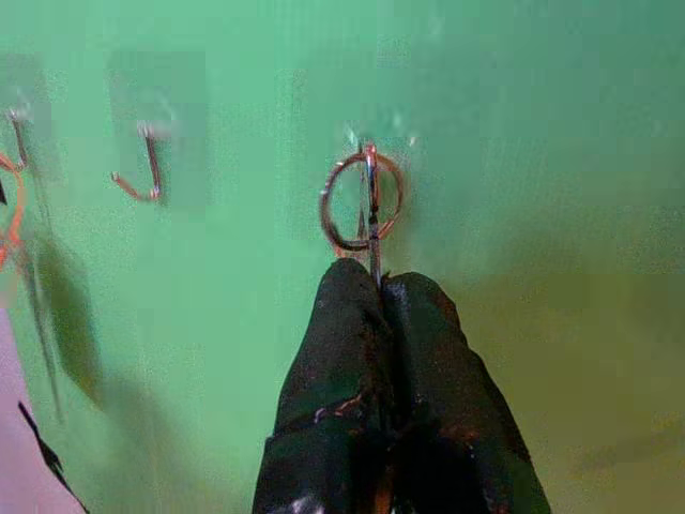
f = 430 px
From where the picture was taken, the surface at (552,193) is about 91 millimetres away.
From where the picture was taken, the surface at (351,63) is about 107 millimetres away.
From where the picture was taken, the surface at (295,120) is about 120 millimetres away.
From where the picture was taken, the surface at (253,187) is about 136 millimetres away.
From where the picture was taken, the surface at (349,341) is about 68 millimetres away.
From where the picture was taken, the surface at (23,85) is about 192 millimetres away.
